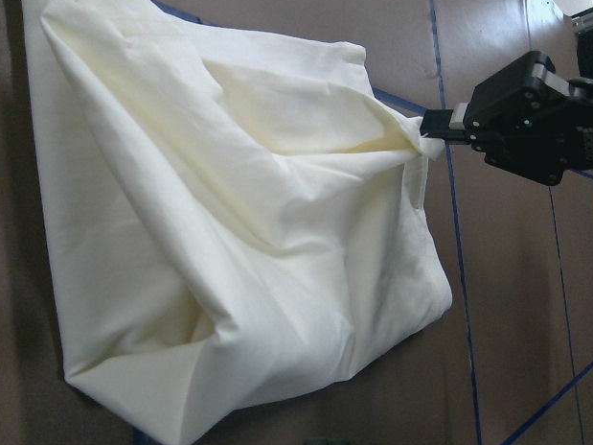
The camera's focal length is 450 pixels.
> Which has the lower depth value, pixel (527,370) or pixel (528,168)?
pixel (528,168)
